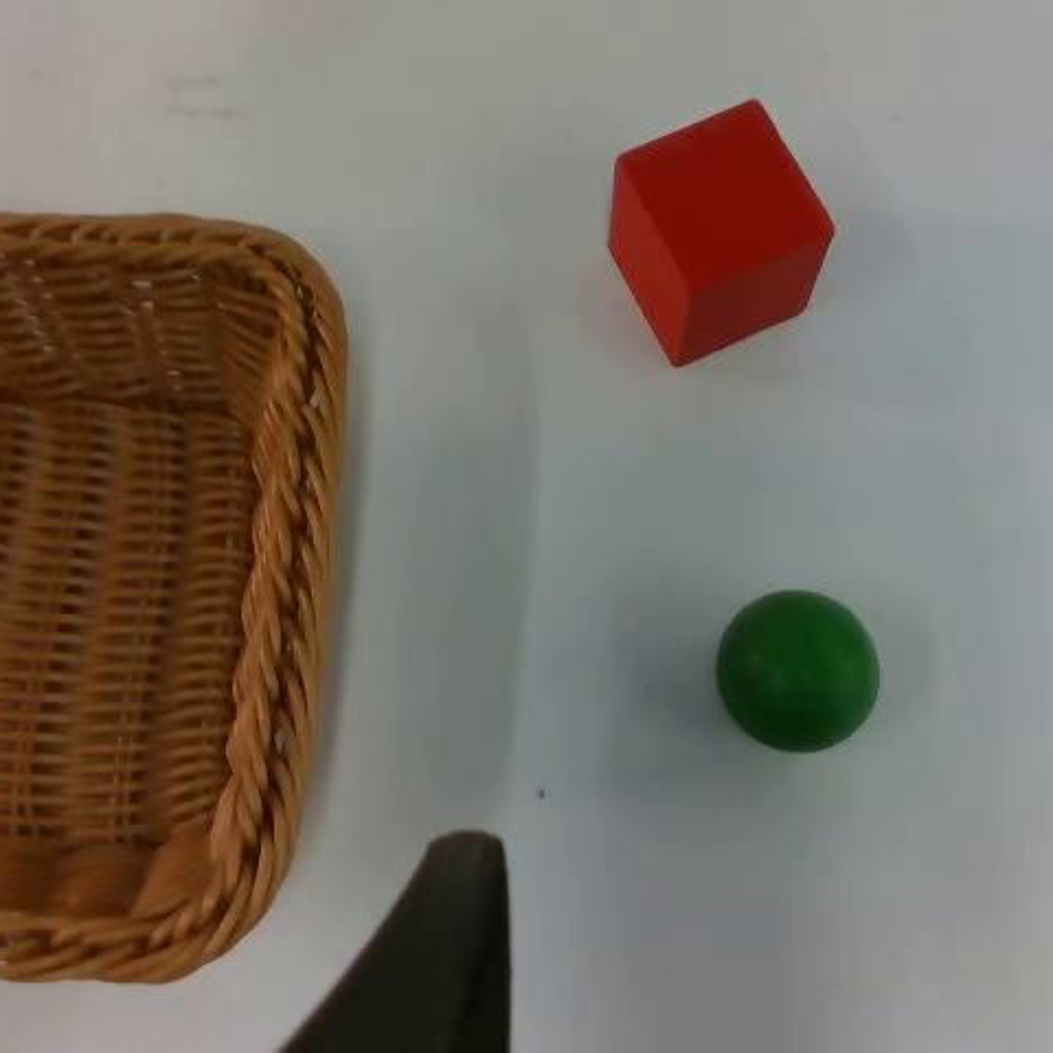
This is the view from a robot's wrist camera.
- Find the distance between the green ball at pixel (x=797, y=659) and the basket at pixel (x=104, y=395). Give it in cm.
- Close to 21.7 centimetres.
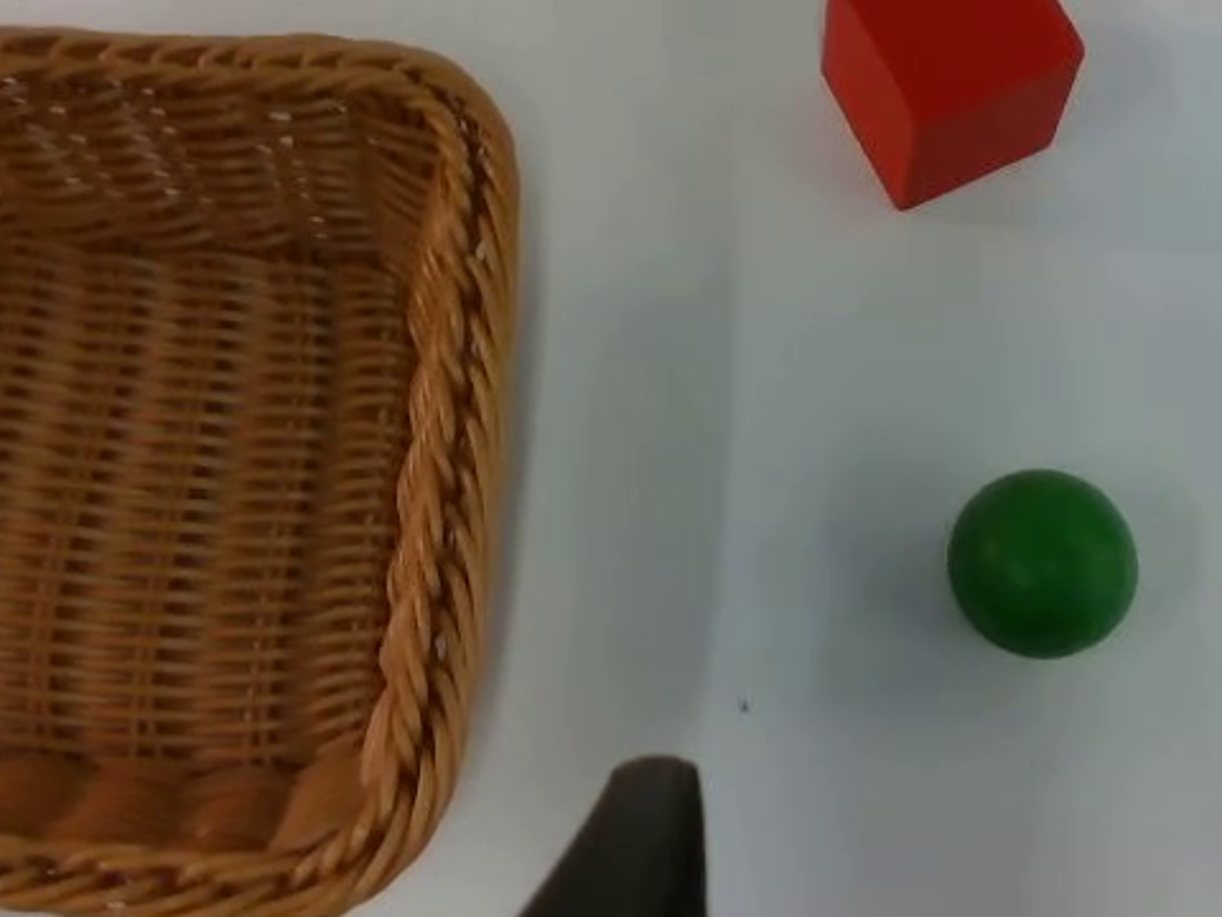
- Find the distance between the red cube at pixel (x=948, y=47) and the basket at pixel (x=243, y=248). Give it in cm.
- Close to 18.5 centimetres.
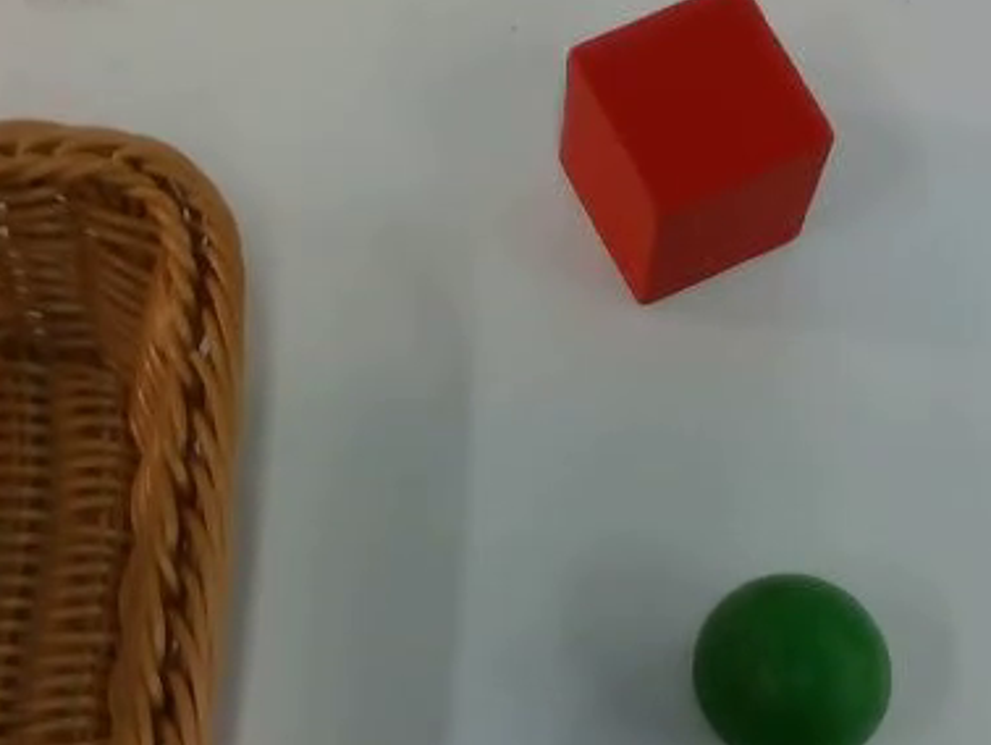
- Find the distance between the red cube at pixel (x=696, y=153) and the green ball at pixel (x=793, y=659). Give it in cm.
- Close to 12.2 centimetres.
